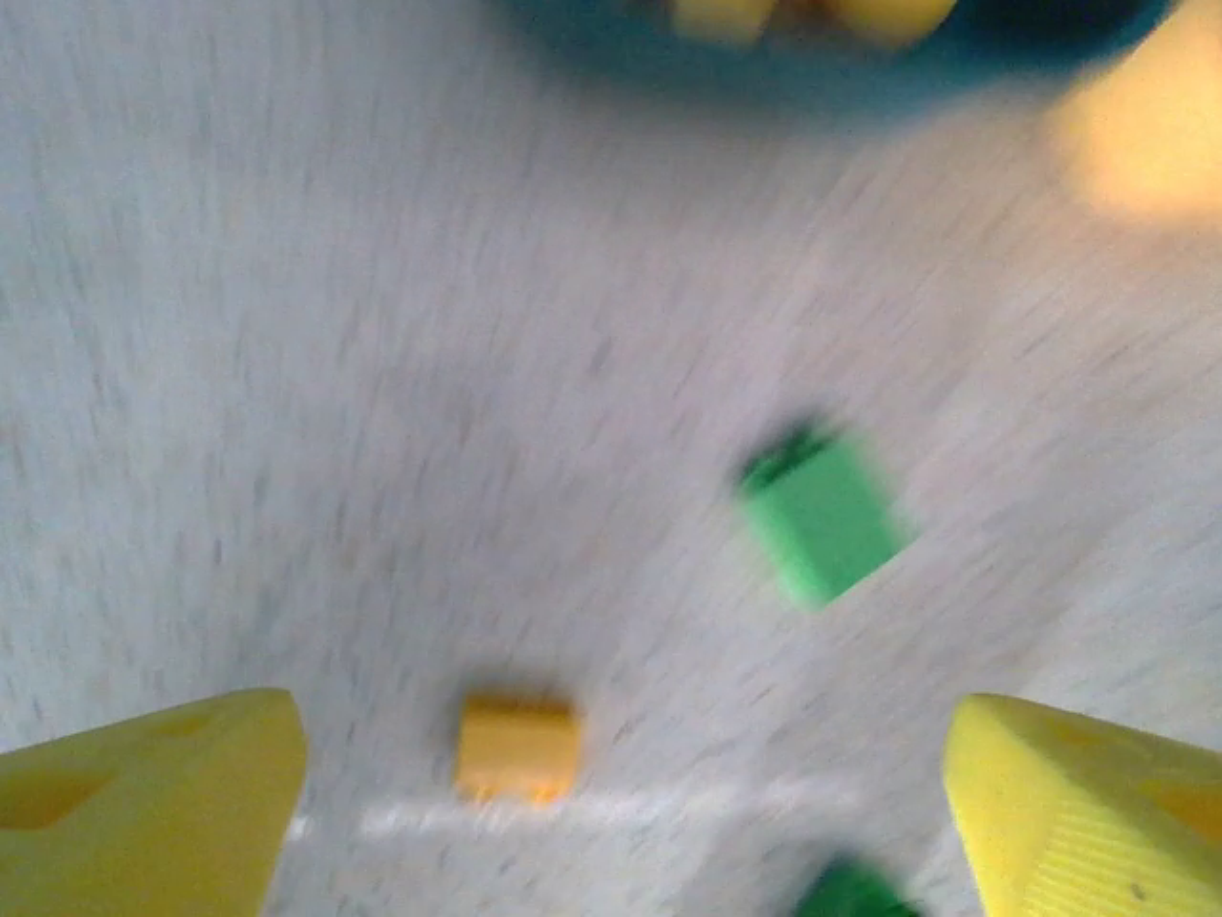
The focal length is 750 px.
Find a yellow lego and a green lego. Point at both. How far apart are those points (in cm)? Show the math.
Yellow lego: at (520, 749), depth ≈ 19.0 cm
Green lego: at (816, 507), depth ≈ 20.1 cm
Difference across the image ≈ 10.0 cm
Depth difference = 20.1 - 19.0 = 1.1 cm
Total distance = √(difference across the image² + depth difference²) = √(10.0² + 1.1²) = 10.1 cm
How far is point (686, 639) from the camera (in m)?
0.213
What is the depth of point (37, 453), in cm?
17.6
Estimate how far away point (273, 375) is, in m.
0.185
